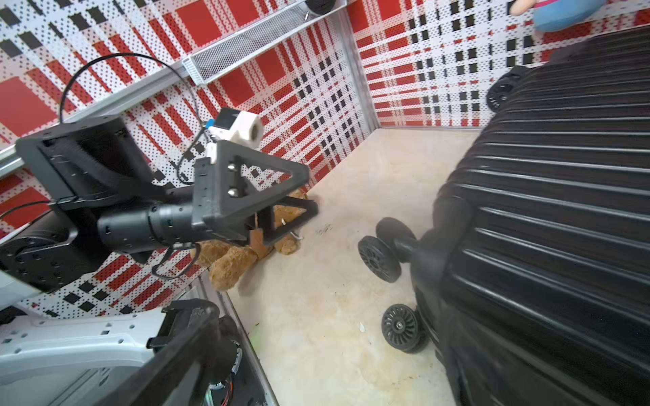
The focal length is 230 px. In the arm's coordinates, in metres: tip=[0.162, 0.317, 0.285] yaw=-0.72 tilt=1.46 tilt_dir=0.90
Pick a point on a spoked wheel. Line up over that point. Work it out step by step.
Spoked wheel: at (405, 334)
Going straight down, the gripper lands at: (373, 393)
Gap right in the picture ≈ 0.011 m
Gap up in the picture ≈ 0.110 m
Picture right, in the arm's axes = (cos(yaw), sin(yaw)) = (cos(-0.72), sin(-0.72)) = (0.752, -0.659)
Picture up, in the arm's axes = (-sin(yaw), cos(yaw)) = (0.659, 0.752)
Move = gap right × picture right + gap up × picture up = 0.011 × (0.752, -0.659) + 0.110 × (0.659, 0.752) = (0.081, 0.075) m
New position = tip + move = (0.162, 0.317) + (0.081, 0.075) = (0.243, 0.392) m
Distance to move = √(0.081² + 0.075²) = 0.110 m
Lined up before the move (within 0.02 m)? 0.110 ≥ 0.02, so no
